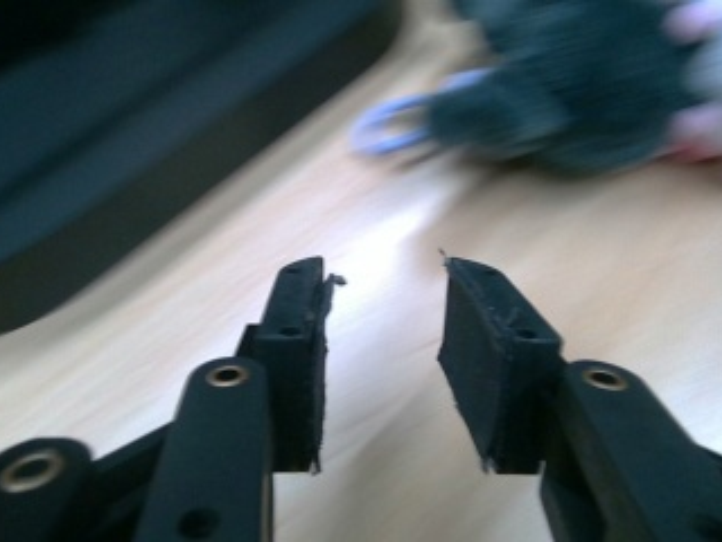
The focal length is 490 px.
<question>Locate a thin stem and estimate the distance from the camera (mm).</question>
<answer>Not found.</answer>
